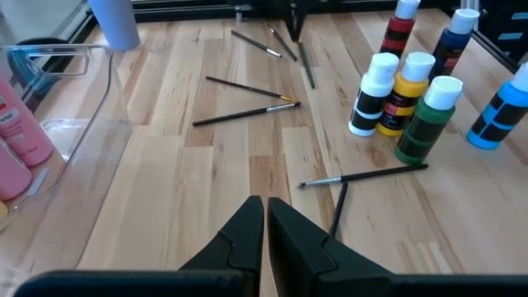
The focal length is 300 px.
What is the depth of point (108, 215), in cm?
31.2
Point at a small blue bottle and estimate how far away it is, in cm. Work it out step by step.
Location: (456, 37)
Endpoints: (439, 39), (462, 50)
Apparent size = sqrt((462 - 439)^2 + (50 - 39)^2) = 25 px
Actual size ≈ 3.2 cm
Depth = focal length * actual size / apparent size = 300 * 3.2 / 25 = 38.4 cm
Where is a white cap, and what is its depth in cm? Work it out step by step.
Location: (446, 90)
Endpoints: (436, 109), (451, 77)
Apparent size = sqrt((451 - 436)^2 + (109 - 77)^2) = 35 px
Actual size ≈ 3.2 cm
Depth = focal length * actual size / apparent size = 300 * 3.2 / 35 = 27.4 cm
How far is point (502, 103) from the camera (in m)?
0.309
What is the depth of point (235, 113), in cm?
41.4
